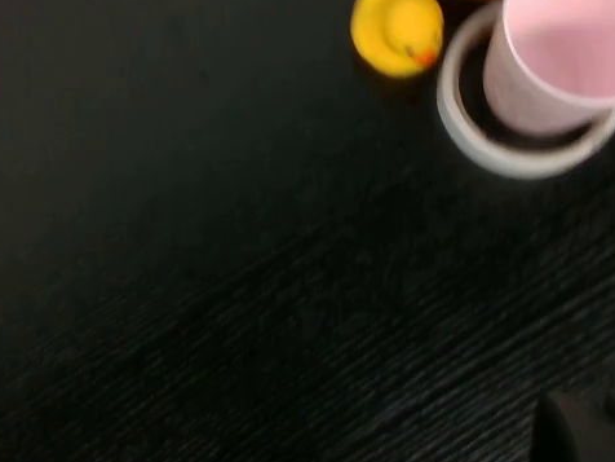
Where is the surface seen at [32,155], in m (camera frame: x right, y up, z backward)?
(-0.148, 0.041, -0.426)

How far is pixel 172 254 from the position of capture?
1.363ft

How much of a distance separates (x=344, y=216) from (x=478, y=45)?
12.5cm

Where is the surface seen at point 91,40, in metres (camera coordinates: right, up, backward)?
(-0.121, 0.106, -0.443)

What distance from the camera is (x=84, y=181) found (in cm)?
42.3

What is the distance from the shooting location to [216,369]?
40.3cm

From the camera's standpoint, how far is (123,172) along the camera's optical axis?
0.425 meters

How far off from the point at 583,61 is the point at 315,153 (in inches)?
5.75

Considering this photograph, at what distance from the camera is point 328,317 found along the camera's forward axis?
1.342 feet

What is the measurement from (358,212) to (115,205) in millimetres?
130

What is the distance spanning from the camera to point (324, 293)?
412mm

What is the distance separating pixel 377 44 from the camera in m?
0.434

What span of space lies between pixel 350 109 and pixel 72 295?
7.07 inches

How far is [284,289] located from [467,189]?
0.367 ft

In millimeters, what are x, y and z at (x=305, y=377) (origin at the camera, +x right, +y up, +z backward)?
(-1, -75, -402)

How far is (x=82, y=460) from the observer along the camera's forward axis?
39.3 cm

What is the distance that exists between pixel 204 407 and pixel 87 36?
0.215 meters

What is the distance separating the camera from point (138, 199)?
0.422 metres
